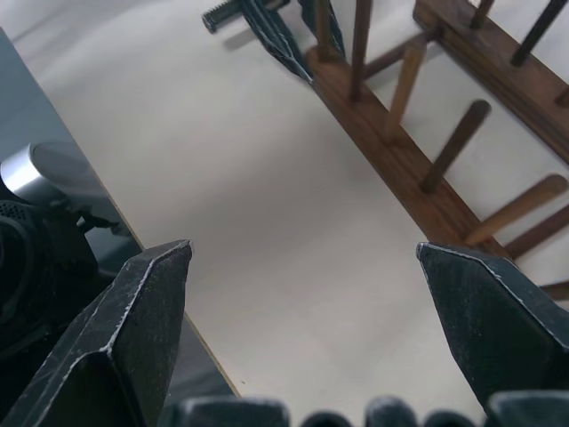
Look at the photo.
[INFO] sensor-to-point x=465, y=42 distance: 23.4 cm
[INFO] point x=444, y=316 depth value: 9.0 cm
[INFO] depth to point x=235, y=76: 26.4 cm
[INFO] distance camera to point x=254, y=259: 21.8 cm
